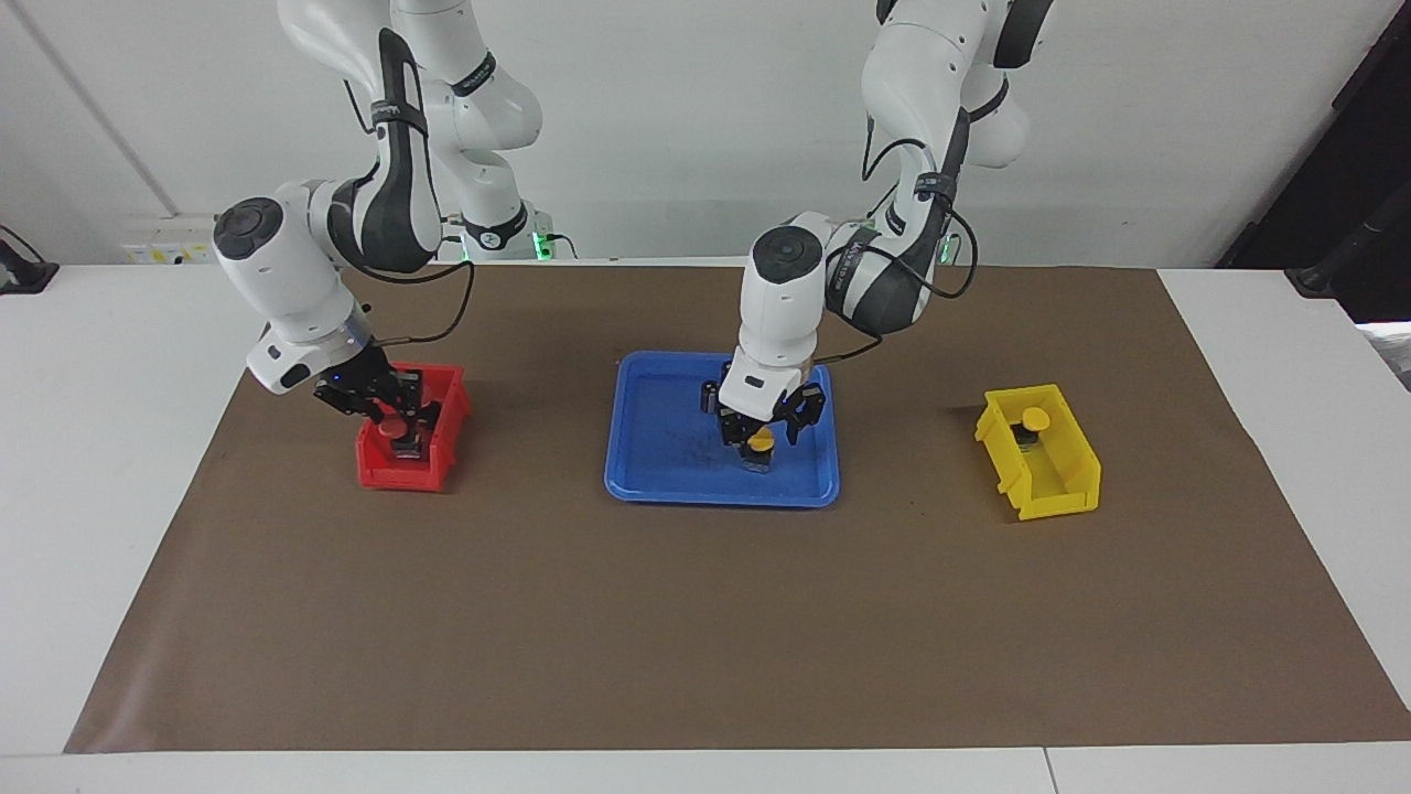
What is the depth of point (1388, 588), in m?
0.923
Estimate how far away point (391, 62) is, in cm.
71.7
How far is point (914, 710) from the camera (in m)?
0.807
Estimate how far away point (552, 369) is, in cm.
110.3
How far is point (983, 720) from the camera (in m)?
0.803
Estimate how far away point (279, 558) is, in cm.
90.7
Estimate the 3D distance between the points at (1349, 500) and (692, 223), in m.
1.526
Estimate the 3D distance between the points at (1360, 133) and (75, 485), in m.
2.797
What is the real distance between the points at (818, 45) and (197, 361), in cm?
138.9
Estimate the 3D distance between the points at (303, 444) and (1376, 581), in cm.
153.2
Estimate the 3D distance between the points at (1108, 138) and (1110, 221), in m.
0.324
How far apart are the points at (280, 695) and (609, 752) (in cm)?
40.2
